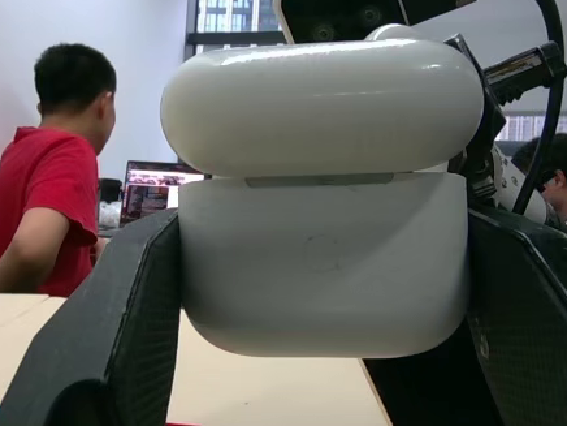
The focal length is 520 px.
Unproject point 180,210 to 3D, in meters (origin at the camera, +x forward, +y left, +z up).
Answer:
(0.095, 0.019, 0.000)

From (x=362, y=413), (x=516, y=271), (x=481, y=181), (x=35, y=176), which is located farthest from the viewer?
(x=35, y=176)

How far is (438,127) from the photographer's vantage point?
0.080m

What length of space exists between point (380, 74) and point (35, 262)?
0.933 meters

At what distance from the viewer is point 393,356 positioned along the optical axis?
9.1 centimetres

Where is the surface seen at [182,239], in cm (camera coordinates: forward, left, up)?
(9.3, 1.9, -0.5)

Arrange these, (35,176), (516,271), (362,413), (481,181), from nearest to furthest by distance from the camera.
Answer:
1. (516,271)
2. (481,181)
3. (362,413)
4. (35,176)

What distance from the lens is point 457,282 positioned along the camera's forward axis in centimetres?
8.9

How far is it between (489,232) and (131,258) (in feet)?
0.192

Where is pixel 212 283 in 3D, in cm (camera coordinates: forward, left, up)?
(9.0, 1.3, -1.2)

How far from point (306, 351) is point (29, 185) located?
1023mm

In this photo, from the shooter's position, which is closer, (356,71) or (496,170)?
(356,71)

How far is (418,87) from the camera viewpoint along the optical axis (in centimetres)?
7.8

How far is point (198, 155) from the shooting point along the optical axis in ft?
0.275

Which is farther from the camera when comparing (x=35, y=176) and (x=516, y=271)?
(x=35, y=176)

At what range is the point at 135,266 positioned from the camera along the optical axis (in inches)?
3.02

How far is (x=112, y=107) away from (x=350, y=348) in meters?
1.191

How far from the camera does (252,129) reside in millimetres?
80

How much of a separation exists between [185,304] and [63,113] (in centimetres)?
112.9

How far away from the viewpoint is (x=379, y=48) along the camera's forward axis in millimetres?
81

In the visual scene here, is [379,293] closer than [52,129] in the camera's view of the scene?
Yes

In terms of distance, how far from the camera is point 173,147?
0.281 ft
